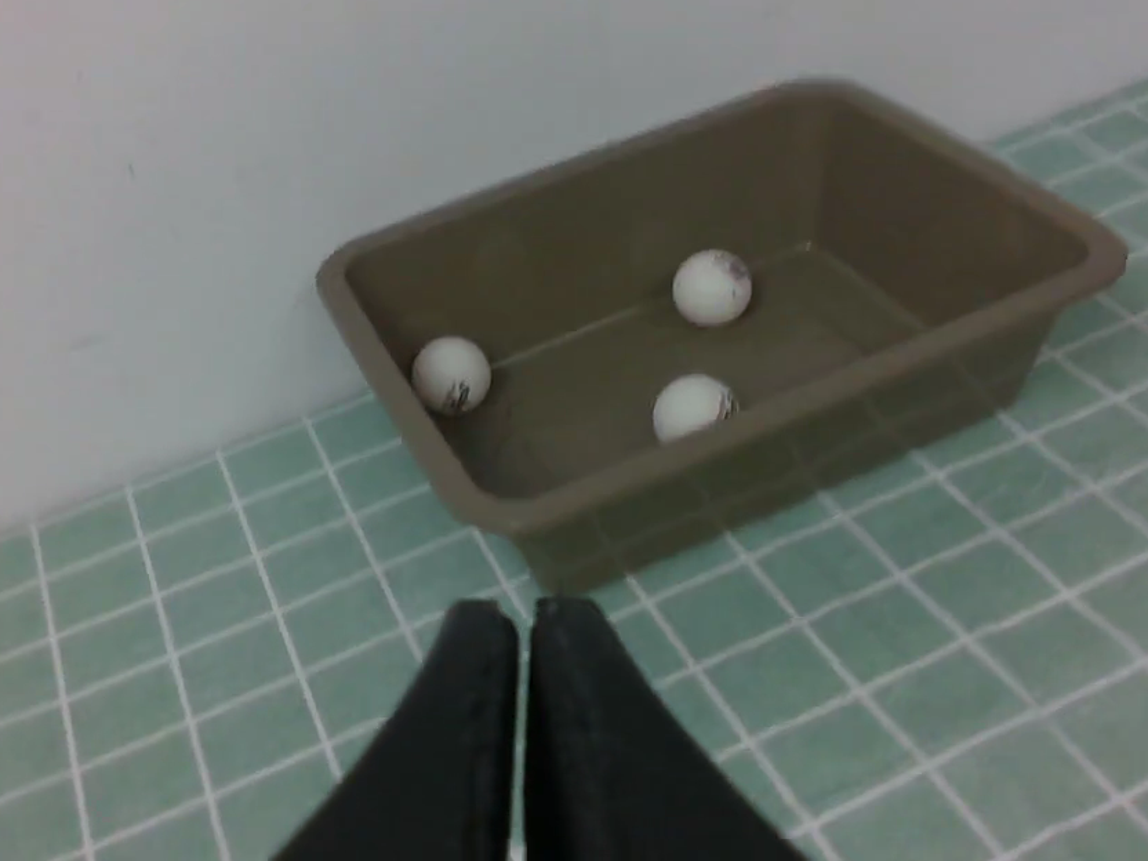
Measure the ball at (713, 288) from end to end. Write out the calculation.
Physical size ≈ 4.0 cm
Endpoints: (672, 288), (751, 288)
Size in pixels = 751 - 672 = 79 px
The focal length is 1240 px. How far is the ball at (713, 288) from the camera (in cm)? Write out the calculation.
Distance = focal length × physical size / size in pixels = 1240 × 4.0 / 79 = 62.8 cm
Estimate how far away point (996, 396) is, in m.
0.559
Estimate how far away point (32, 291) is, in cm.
56.2
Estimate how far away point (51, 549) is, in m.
0.604
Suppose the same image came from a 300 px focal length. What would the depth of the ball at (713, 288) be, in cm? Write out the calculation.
Distance = focal length × physical size / size in pixels = 300 × 4.0 / 79 = 15.2 cm
